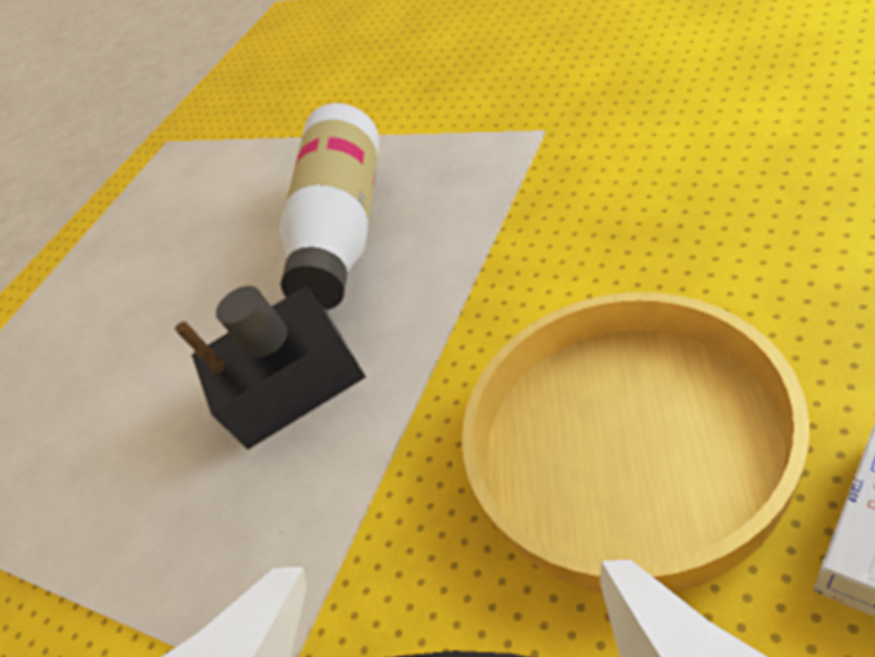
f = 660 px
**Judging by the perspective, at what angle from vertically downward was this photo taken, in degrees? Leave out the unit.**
45

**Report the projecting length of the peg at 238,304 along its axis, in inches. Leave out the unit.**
0.9

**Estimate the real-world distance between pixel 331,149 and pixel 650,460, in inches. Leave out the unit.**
8.9

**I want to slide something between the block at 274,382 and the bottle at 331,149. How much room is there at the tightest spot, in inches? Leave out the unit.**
0.2

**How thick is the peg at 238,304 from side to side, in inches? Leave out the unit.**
0.8

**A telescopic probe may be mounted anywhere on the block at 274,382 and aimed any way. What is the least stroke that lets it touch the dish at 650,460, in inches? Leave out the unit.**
2.5

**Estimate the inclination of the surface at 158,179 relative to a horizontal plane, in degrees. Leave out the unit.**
0

